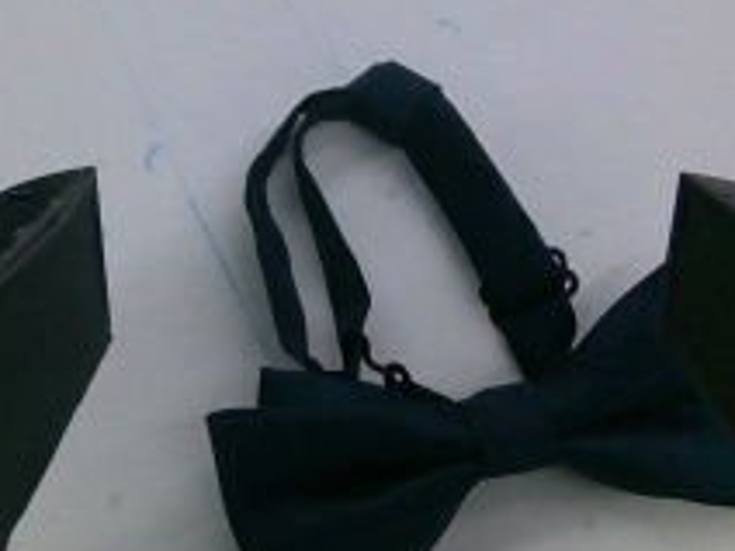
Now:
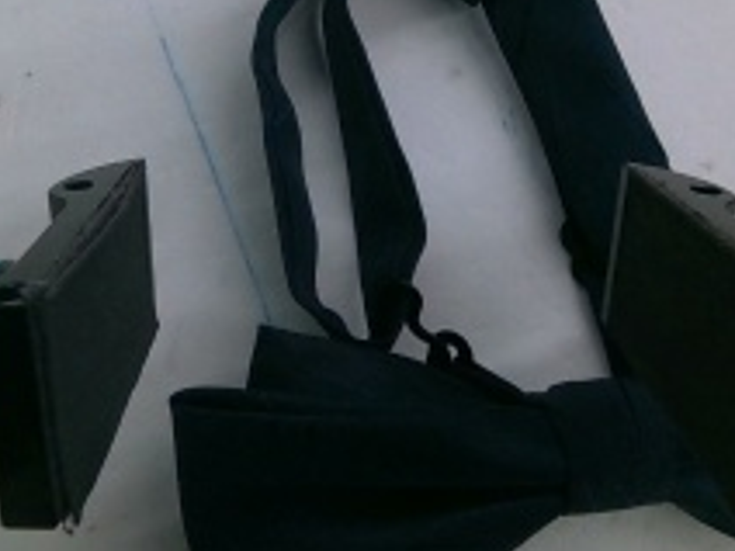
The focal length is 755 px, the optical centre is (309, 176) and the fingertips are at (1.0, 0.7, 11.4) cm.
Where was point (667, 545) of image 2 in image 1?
[589, 510]
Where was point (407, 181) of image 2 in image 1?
[353, 264]
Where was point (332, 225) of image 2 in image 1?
[316, 309]
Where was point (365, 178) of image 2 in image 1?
[330, 270]
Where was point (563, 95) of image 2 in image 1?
[461, 197]
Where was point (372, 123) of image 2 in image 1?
[328, 231]
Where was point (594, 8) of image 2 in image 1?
[471, 136]
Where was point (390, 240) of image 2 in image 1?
[348, 307]
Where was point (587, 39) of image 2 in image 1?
[470, 158]
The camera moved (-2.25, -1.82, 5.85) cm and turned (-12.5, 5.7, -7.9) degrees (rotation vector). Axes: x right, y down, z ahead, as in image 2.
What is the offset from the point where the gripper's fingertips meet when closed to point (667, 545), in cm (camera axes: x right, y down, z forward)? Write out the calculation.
Match in image 1: (589, 510)
Lens distortion: small
With the camera's turn undone = (589, 510) rotated by (12.5, -5.7, 7.9) degrees = (457, 348)
Disparity in x = 457 - 667 = -210 px
Pixels from centre = 457 - 309 = 148 px
Depth = (focal length * move right - pixels from centre * move ahead) / disparity = (755 * (-2.25) - 148 * 5.85) / (-210) = (-1698.75 - 865.8) / (-210) = -2564.55 / (-210) = 12.2 cm
Right of the camera = (x - centre x) * depth / focal length = (667 - 309) * 12.2 / 755 = 5.8 cm
Down from the camera = (y - centre y) * depth / focal length = (545 - 176) * 12.2 / 755 = 6.0 cm
Offset = (right, down, depth) - fingertips = (5.8, 6.0, 12.2) - (1.0, 0.7, 11.4) = (4.8, 5.3, 0.8) cm
Would closing now pinch that exact spot? no
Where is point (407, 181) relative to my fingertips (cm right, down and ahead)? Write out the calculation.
Match in image 1: (353, 264)
Lens distortion: small
With the camera's turn undone = (353, 264) rotated by (12.5, -5.7, 7.9) degrees = (277, 99)
Disparity in x = 277 - 407 = -130 px
Pixels from centre = 277 - 309 = -32 px
Depth = (focal length * move right - pixels from centre * move ahead) / disparity = (755 * (-2.25) - (-32) * 5.85) / (-130) = (-1698.75 - (-187.2)) / (-130) = -1511.55 / (-130) = 11.6 cm
Right of the camera = (x - centre x) * depth / focal length = (407 - 309) * 11.6 / 755 = 1.5 cm
Down from the camera = (y - centre y) * depth / focal length = (181 - 176) * 11.6 / 755 = 0.1 cm
Offset = (right, down, depth) - fingertips = (1.5, 0.1, 11.6) - (1.0, 0.7, 11.4) = (0.5, -0.6, 0.2) cm
Would closing now pinch that exact spot? yes
